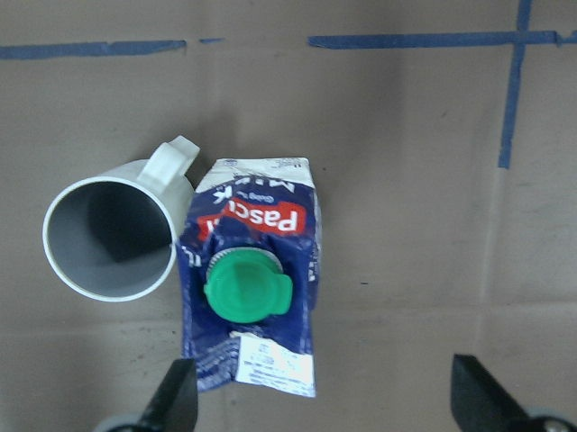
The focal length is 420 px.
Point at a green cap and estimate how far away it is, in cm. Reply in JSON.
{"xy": [247, 288], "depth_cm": 17.0}
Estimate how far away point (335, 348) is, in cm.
39.8
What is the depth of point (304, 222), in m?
0.188
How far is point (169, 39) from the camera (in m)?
0.310
